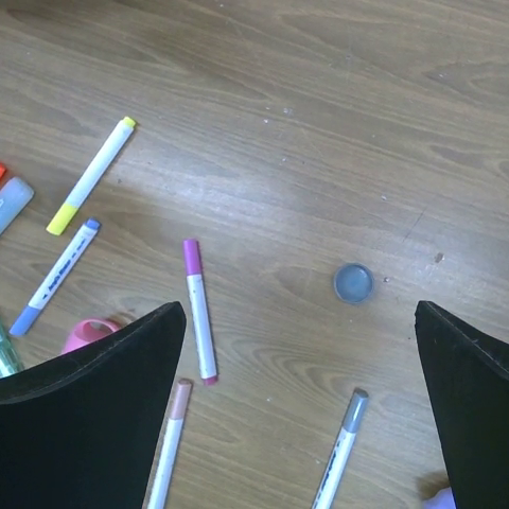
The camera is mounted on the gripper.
**Question:** The green highlighter located at (1, 363) on the left side of the tool? Return a boolean.
**Answer:** true

**Question:** how far forward must the claw go to be level with the purple-capped marker located at (86, 232)
**Answer:** 16.7cm

**Question:** If I wanted my jaws lined up with the purple-capped marker located at (86, 232), how far would I slide sideways?
**Answer:** left 19.0cm

**Question:** Tell me whether the jaws would still fall short of the green highlighter located at (1, 363) once pushed 5cm along their axis. Return a boolean.
**Answer:** true

